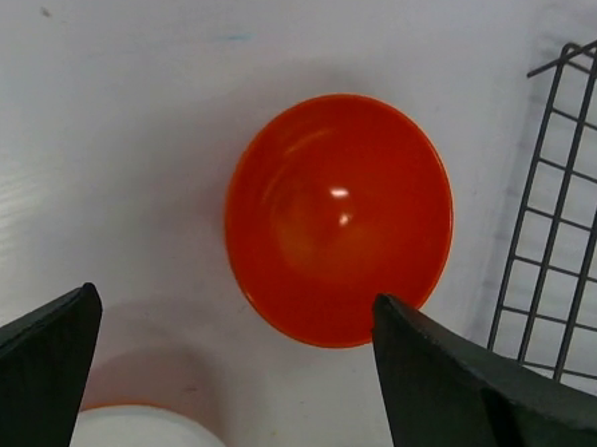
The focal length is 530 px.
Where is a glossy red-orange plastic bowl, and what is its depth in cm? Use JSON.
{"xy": [339, 213], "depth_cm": 27.4}
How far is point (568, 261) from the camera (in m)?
0.344
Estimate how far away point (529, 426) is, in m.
0.063
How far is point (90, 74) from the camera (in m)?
0.242
